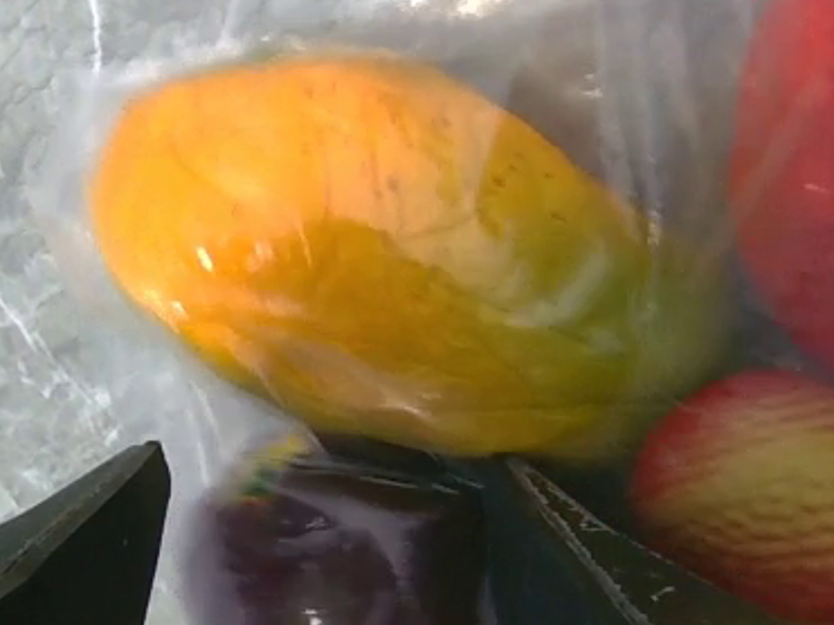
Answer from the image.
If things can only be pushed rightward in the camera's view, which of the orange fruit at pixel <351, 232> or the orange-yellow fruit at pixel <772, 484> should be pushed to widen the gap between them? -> the orange-yellow fruit
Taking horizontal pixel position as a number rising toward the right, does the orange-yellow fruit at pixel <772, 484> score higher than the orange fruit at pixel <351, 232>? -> yes
